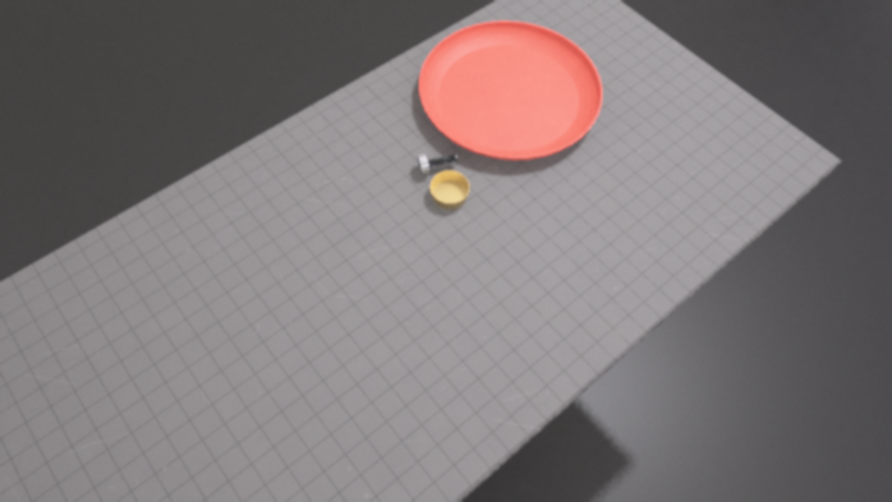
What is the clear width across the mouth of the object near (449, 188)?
Roughly 2.0 inches

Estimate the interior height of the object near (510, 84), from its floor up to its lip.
Roughly 0.9 inches

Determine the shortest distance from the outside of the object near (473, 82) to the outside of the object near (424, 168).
Roughly 0.5 inches

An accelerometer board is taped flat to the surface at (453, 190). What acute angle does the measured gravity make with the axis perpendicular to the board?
Roughly 1 degree

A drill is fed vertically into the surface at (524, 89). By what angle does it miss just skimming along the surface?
Roughly 90 degrees

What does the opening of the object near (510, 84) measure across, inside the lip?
Roughly 10.6 inches

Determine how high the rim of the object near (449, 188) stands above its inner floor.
Roughly 0.7 inches

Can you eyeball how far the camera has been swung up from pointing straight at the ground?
Roughly 29 degrees

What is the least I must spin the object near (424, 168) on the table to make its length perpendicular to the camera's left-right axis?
Roughly 72 degrees

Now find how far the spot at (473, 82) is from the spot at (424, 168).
Roughly 7.5 inches

